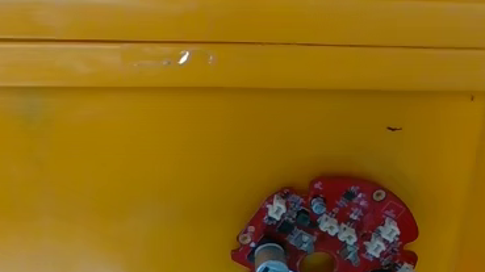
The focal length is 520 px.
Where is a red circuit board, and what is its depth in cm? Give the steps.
Position in the image: (366, 208)
Edge pixels: (238, 247), (405, 247)
Apparent span = 405 − 238 = 167 px
Real span ≈ 8.5 cm
Depth = focal length × real span ÷ apparent span = 520 × 8.5 ÷ 167 = 26.5 cm
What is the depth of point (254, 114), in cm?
24.8
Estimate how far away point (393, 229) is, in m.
0.255
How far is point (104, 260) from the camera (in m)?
0.271
